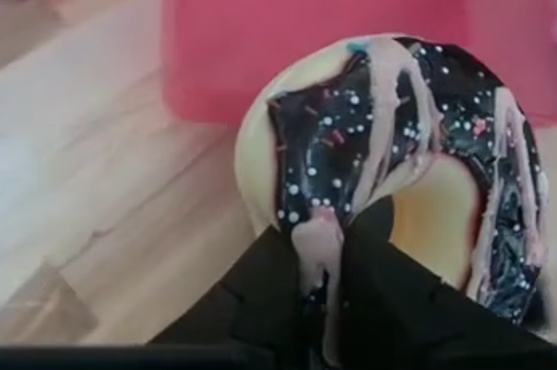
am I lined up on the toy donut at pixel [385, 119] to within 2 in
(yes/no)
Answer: Yes.
